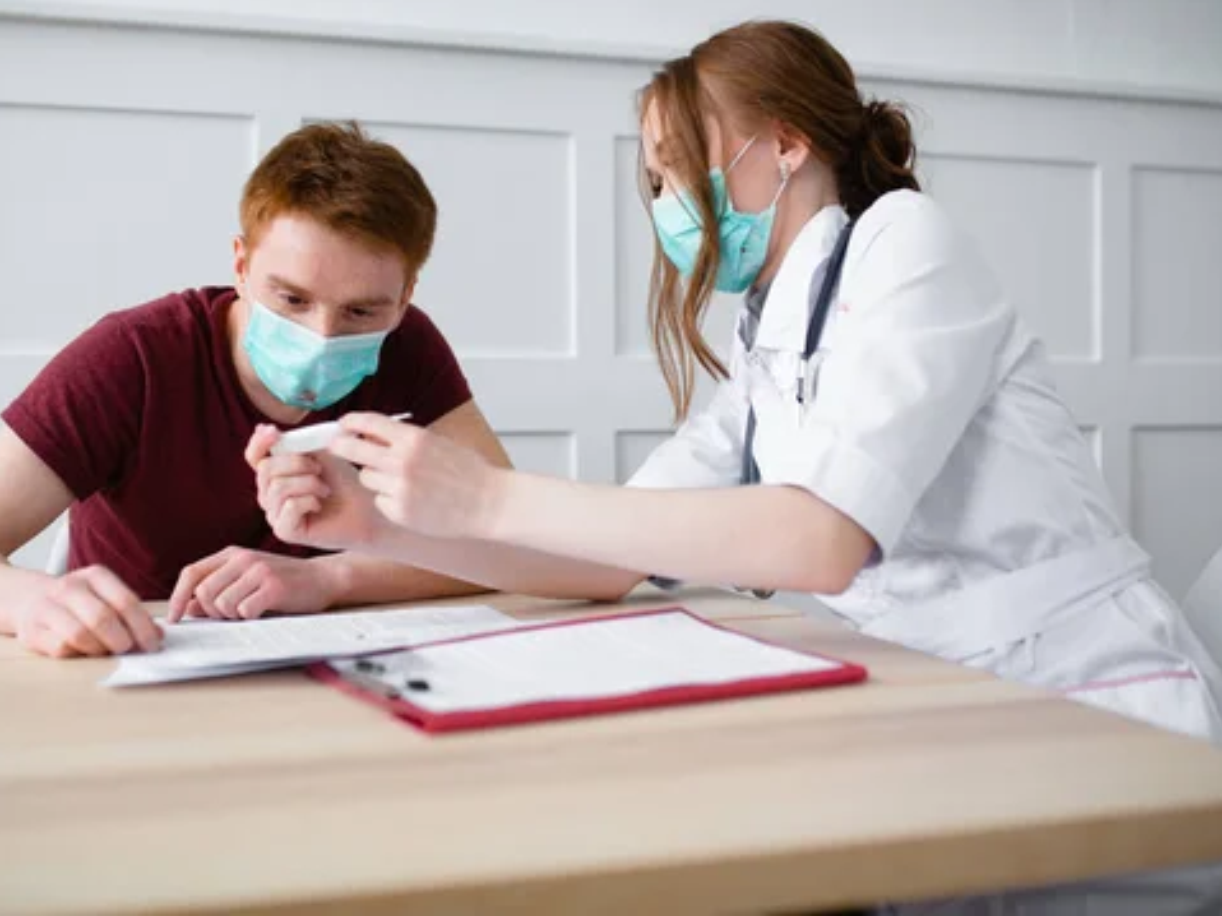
teleop here, will the white thermometer at pixel (315, 437) fit between the pads at 0.007 m open? True or false?
False
The red clipboard at pixel (549, 710) length? Measure in m.
0.34 m
Of the two, the stethoscope at pixel (804, 350) and the red clipboard at pixel (549, 710), which one is farther back?
The stethoscope
